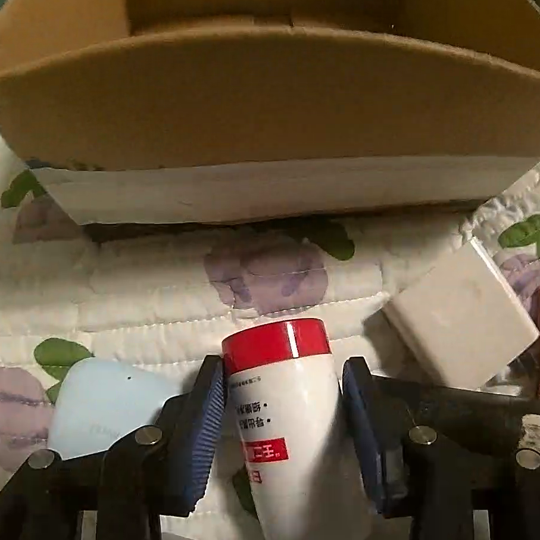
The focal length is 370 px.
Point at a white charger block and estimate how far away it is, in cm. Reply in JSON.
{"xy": [461, 322], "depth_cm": 12.8}
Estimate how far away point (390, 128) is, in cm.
10.3
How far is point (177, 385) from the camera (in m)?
0.117
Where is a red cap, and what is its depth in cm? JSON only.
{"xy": [275, 345], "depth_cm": 10.5}
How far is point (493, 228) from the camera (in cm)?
16.7
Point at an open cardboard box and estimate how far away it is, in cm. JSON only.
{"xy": [286, 104], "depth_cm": 8.8}
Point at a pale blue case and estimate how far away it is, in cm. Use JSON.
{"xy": [100, 414], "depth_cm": 9.8}
